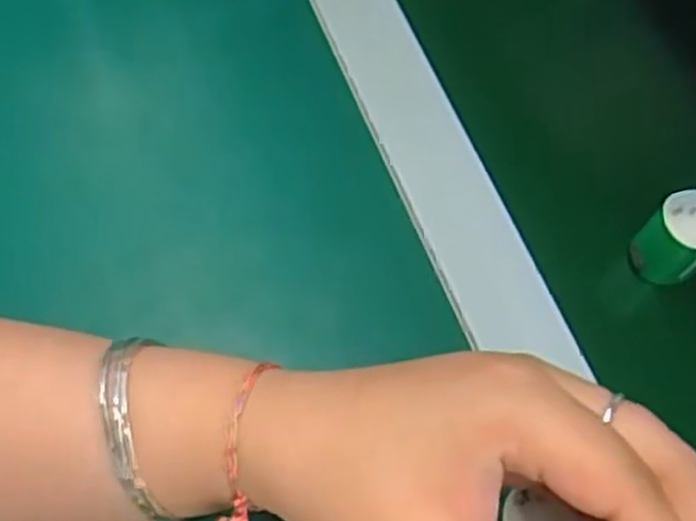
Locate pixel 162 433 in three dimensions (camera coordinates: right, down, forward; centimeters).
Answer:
(-5.7, 5.3, 25.2)

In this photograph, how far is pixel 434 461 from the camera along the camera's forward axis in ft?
0.725

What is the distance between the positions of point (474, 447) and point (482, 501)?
1.8 cm

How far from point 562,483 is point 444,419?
1.30 inches

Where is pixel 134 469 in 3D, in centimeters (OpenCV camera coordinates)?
(-6.5, 6.4, 25.0)

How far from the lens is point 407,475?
222 mm

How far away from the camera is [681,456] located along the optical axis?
22.5 cm

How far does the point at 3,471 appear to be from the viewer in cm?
26.1

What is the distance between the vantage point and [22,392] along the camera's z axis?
0.841 feet

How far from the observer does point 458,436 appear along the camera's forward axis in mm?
219

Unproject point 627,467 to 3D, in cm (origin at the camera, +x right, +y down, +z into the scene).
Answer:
(6.7, 5.0, 20.5)

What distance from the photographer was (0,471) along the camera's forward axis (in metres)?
0.260

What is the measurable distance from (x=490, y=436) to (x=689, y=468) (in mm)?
54

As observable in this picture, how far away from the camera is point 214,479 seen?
251mm

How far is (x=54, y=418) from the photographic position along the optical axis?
0.259 m
